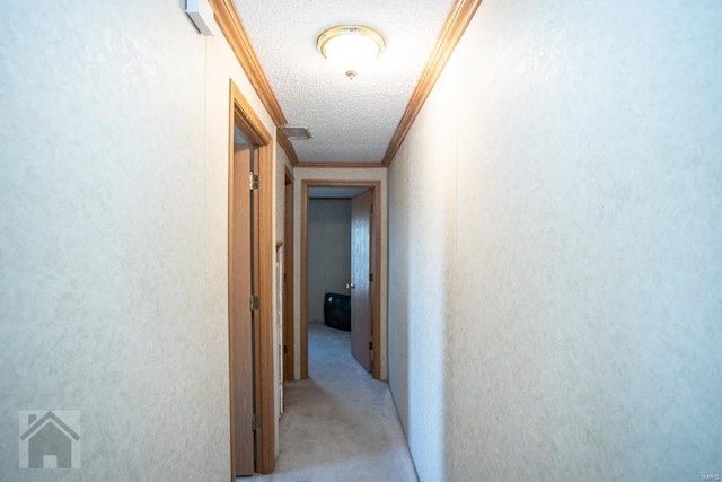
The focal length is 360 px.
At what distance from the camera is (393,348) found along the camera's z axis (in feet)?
11.6

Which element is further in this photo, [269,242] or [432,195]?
[269,242]

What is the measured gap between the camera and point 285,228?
12.7 ft

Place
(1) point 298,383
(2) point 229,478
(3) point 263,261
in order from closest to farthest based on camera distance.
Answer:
(2) point 229,478, (3) point 263,261, (1) point 298,383

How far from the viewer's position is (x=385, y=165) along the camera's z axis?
4.07 m

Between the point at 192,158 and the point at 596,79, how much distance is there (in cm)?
106

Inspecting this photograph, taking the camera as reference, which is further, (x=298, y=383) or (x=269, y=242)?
(x=298, y=383)

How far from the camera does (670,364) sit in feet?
1.64

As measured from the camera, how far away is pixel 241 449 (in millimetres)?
2336

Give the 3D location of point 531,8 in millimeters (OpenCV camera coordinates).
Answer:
(409, -556, 867)

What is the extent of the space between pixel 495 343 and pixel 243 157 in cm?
190

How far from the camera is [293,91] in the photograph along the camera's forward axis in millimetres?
2162

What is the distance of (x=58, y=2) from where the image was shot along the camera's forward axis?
1.94 feet

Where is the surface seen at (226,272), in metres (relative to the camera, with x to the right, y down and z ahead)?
(-0.54, 0.13, 1.46)

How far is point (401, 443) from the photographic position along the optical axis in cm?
279

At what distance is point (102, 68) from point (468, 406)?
4.78 ft

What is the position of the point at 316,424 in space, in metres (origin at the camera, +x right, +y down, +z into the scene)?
(-0.38, 1.56, 3.07)

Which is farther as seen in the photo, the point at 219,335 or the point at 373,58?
the point at 373,58

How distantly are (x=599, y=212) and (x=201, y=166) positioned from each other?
113cm

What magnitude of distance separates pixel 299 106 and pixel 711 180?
228cm

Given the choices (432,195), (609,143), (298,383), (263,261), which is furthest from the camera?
(298,383)

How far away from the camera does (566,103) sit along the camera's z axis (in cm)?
73

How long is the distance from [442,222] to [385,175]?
250 centimetres
